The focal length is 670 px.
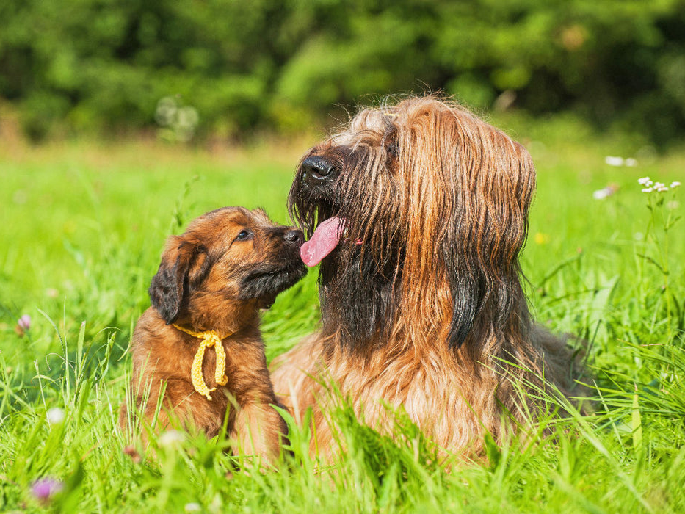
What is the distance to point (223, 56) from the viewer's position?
76.1ft

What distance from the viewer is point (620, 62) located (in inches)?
913

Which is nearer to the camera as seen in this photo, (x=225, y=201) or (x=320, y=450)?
(x=320, y=450)

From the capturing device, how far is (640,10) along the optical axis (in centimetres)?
1972

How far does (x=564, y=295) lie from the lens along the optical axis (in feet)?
12.4

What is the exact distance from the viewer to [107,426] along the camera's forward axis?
2.42 meters

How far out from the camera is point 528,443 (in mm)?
2188

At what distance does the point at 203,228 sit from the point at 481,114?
4.32 feet

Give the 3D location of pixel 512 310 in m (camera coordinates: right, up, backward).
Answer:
(0.66, -0.21, -2.59)

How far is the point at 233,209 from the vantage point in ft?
10.1

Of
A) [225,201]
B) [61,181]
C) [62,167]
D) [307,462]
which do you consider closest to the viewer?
[307,462]

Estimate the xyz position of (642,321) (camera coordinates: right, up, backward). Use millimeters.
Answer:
(1590, -341, -3549)

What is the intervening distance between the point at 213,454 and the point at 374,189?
1.05 meters

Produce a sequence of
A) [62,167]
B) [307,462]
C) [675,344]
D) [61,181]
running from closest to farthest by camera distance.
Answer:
1. [307,462]
2. [675,344]
3. [61,181]
4. [62,167]

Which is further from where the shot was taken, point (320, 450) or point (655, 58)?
point (655, 58)

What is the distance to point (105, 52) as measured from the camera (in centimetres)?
2125

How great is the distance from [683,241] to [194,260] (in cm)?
431

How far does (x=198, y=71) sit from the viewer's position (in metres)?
22.0

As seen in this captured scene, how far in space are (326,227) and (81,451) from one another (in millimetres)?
1155

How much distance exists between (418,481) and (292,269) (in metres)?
1.04

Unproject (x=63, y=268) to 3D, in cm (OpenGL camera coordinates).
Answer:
(-220, -9, -534)

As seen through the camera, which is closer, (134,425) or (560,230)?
(134,425)

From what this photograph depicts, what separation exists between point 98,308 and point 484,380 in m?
2.39
